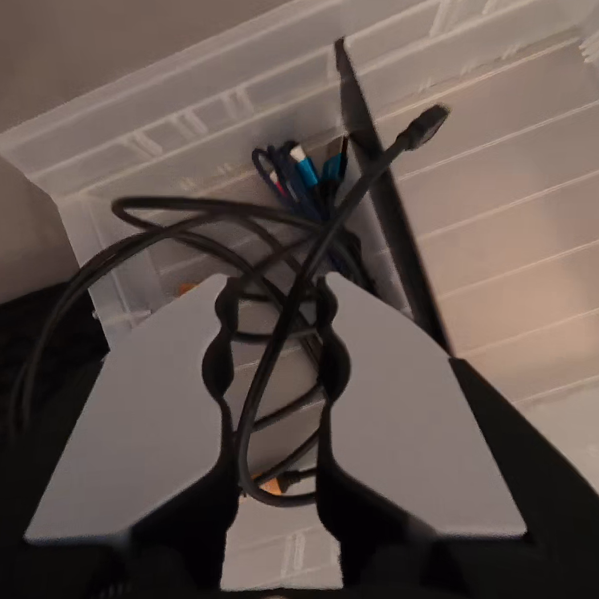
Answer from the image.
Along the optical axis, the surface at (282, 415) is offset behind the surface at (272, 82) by 2.9 inches.
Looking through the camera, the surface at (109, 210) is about 9.4 inches away.
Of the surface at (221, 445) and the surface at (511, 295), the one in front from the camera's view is the surface at (221, 445).
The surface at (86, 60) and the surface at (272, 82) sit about 5.8 inches from each other.
